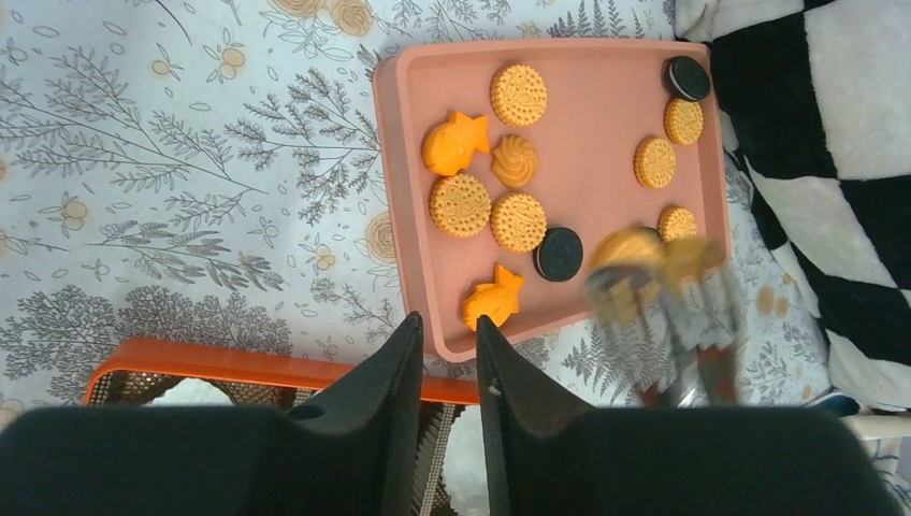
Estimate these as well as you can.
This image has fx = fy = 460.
Operator: If you cropped rows off the top of the photo one at a time, which of the black cookie at x=558, y=253 or the fish-shaped orange cookie at x=457, y=137 would disappear first?
Robot: The fish-shaped orange cookie
Operator: Which gripper side, left or right, should face the black cookie at x=558, y=253 for a sideways push, as the camera sees it?
Robot: Right
